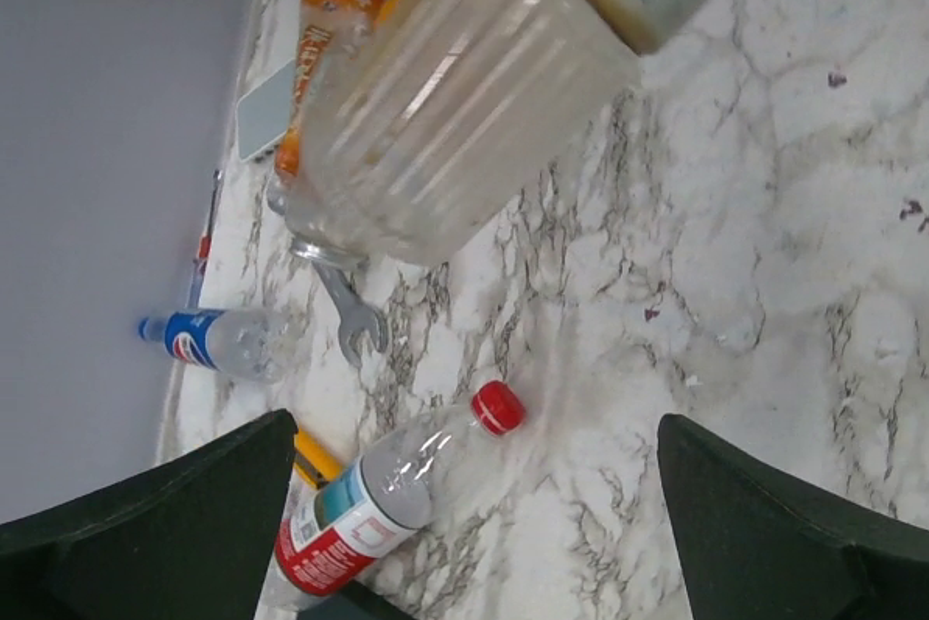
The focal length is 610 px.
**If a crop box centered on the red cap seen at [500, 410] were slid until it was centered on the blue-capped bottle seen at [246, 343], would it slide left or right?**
Left

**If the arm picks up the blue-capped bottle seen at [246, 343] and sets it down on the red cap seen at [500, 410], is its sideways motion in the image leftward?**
No

